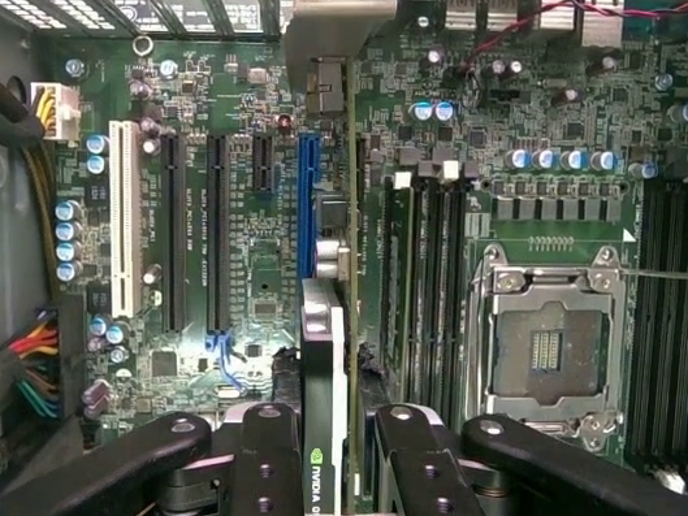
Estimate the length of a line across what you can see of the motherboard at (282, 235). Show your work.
Actual size ≈ 27.1 cm
Opposite edges: (58, 227), (639, 248)
Size in the image = √((639 - 58)² + (248 - 227)²) = 581 px
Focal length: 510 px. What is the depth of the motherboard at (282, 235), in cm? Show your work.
Distance from the camera = focal length × actual size / size in the image = 510 × 27.1 / 581 = 23.8 cm
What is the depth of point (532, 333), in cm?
24.3
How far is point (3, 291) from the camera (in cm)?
20.4
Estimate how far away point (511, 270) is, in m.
0.24
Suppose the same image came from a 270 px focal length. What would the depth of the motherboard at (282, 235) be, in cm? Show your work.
Distance from the camera = focal length × actual size / size in the image = 270 × 27.1 / 581 = 12.6 cm
